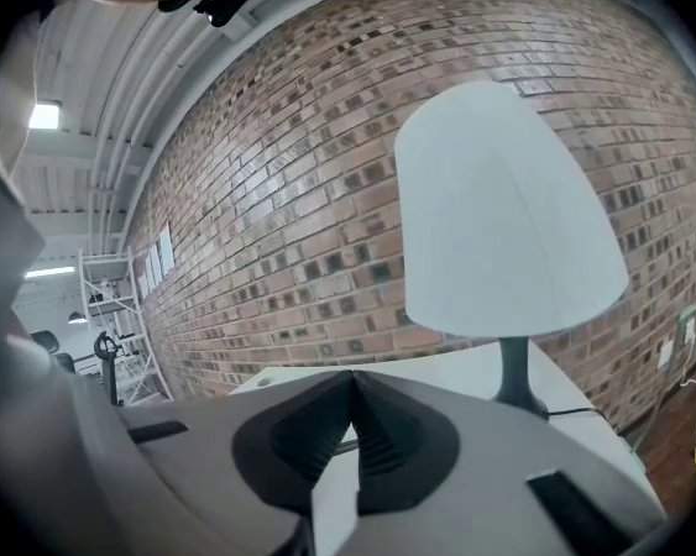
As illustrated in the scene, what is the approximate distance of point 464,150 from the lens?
0.333ft

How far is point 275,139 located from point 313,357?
0.72m

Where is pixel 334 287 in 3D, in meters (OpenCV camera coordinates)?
(-0.036, 0.025, 0.492)

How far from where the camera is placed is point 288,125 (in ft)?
1.58

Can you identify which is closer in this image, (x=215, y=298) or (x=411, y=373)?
(x=411, y=373)

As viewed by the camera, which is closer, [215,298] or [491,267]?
[491,267]

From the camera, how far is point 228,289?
0.66 metres

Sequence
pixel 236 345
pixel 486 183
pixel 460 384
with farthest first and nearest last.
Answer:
1. pixel 236 345
2. pixel 460 384
3. pixel 486 183

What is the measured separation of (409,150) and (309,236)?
1.279 feet

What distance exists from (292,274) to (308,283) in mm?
60

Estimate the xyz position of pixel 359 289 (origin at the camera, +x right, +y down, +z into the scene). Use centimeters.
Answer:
(2.8, 3.0, 46.8)

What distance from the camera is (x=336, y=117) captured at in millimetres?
424

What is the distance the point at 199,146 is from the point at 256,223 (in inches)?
25.98

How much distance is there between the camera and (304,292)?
1.738 ft

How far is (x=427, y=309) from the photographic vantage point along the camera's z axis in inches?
5.46

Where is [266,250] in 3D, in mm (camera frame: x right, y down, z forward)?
(-259, -88, 563)

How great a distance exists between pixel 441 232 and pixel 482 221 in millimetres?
32

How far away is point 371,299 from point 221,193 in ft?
2.29

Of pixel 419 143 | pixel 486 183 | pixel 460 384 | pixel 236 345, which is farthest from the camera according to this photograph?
pixel 236 345

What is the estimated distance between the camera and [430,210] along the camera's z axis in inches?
5.38

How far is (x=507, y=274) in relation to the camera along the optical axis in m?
0.09

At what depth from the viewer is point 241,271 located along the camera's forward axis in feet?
2.03

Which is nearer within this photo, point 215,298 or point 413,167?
point 413,167
